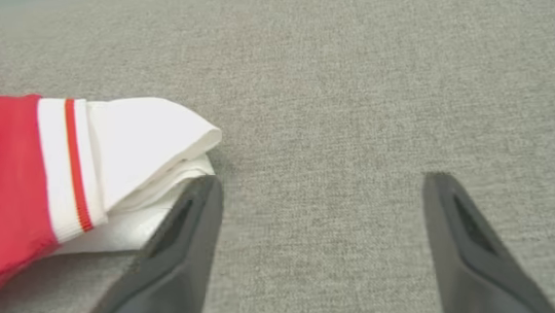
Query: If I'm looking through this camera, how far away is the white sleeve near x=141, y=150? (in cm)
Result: Around 19.8cm.
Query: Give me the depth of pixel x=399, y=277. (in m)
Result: Around 0.167m.
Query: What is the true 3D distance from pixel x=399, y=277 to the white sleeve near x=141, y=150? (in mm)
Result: Around 106mm.
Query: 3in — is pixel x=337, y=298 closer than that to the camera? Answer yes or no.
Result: No.
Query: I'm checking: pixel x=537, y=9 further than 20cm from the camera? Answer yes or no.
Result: Yes.
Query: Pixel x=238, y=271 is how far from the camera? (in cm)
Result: Around 18.2cm.
